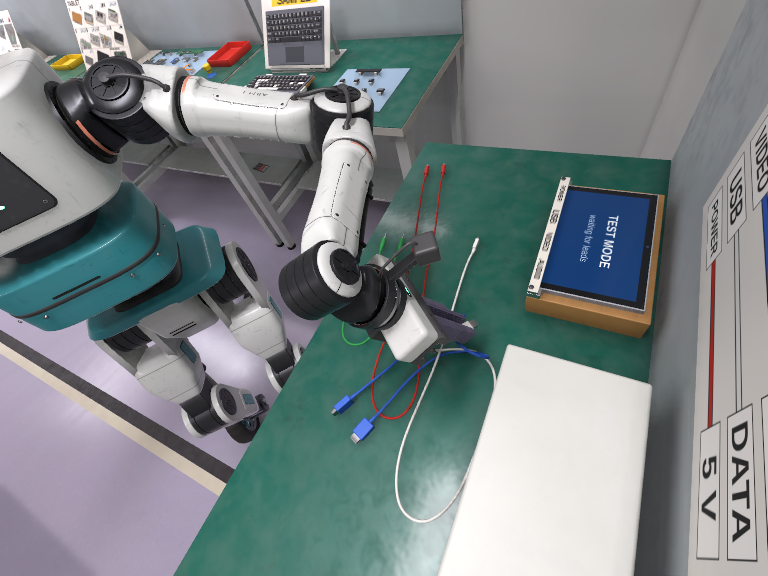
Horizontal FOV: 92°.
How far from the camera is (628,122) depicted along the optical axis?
128.3 centimetres

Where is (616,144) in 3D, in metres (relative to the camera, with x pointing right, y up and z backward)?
(0.851, 0.525, -1.359)

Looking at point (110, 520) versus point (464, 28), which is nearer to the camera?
point (464, 28)

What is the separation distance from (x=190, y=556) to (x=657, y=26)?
1623 millimetres

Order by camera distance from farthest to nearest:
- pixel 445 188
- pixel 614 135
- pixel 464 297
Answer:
pixel 614 135
pixel 445 188
pixel 464 297

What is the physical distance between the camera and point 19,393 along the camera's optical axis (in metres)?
1.870

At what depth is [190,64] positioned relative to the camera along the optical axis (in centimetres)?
165.5

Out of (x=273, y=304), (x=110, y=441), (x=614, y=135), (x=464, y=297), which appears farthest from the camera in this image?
(x=110, y=441)

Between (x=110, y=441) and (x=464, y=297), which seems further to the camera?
(x=110, y=441)

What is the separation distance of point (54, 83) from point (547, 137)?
1.470m

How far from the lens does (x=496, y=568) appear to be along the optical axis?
35.5 centimetres

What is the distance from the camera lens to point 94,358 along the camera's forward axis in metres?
1.890

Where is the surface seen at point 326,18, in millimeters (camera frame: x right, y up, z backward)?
(-193, 907, -1249)

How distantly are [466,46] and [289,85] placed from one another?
0.632m

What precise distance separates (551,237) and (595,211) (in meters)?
0.099

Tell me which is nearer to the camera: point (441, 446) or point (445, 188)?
point (441, 446)

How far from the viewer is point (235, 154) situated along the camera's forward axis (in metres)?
1.547

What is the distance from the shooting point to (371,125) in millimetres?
527

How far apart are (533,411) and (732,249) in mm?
254

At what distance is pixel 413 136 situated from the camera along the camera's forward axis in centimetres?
171.2

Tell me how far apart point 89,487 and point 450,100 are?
2.096 metres

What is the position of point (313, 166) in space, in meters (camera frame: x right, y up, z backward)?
(-0.381, 0.656, -2.005)

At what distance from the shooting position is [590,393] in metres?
0.424
